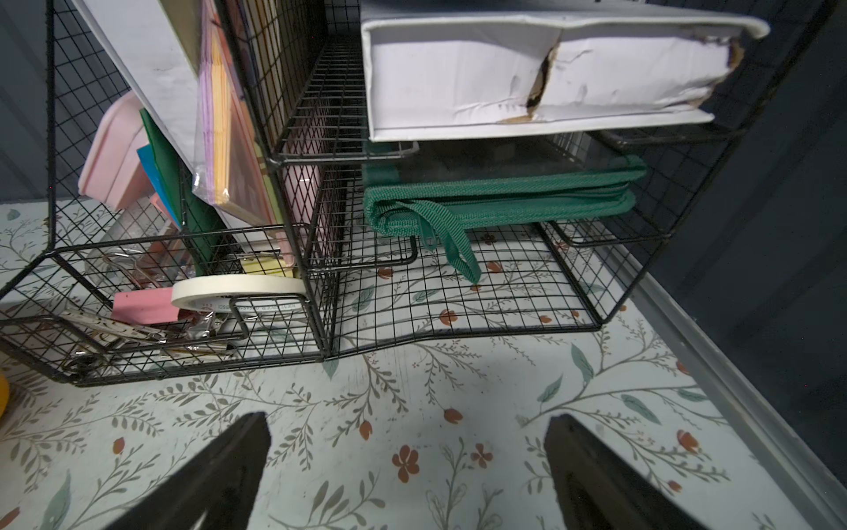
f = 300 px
Moving forward 200 millimetres along where it's aimed, does the hand stay short of the green bag at pixel (x=500, y=202)? Answer in JSON.
=> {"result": false}
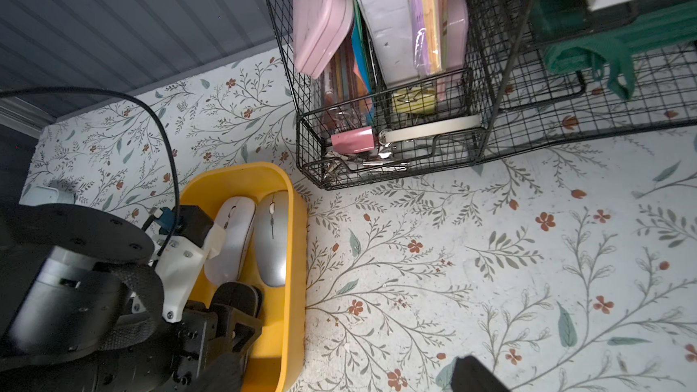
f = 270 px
Moving forward 100 millimetres along where it's aimed, does the hand stay short of the silver mouse at pixel (x=271, y=241)? Answer in JSON.
=> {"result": true}
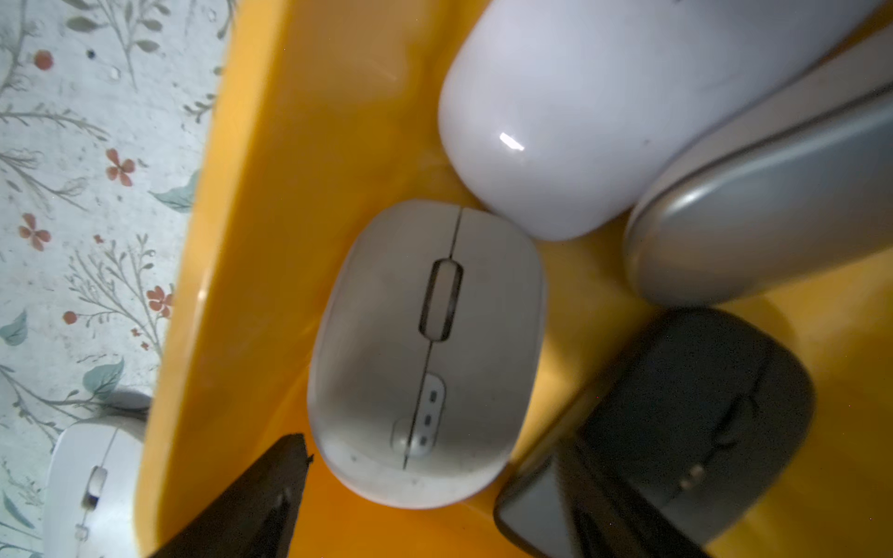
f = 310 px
Moving forward 25 millimetres along where it's aimed, does the hand stay short of the white mouse at pixel (x=604, y=106)? Answer in JSON.
=> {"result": false}
